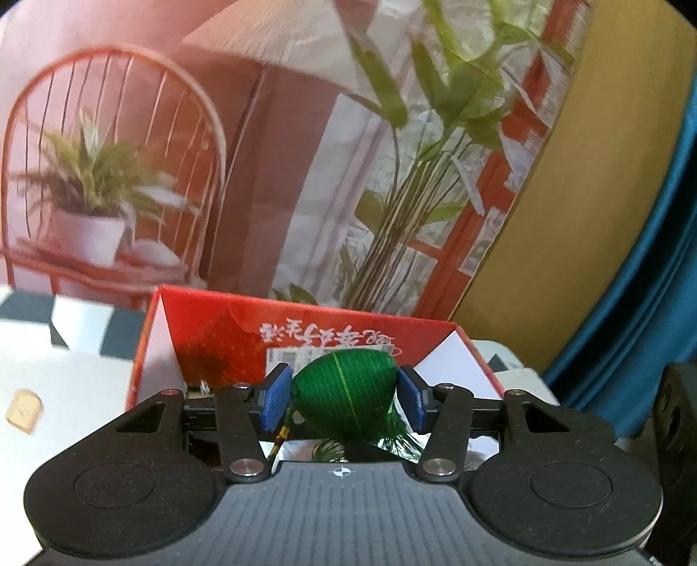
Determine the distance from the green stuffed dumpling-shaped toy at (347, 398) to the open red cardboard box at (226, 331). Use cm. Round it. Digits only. 16
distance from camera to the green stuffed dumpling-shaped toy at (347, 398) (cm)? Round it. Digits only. 14
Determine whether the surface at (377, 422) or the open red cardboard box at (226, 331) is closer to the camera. surface at (377, 422)
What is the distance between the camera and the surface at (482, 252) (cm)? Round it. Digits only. 60
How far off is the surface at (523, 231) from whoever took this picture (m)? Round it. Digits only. 0.57
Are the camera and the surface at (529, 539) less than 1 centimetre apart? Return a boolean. False
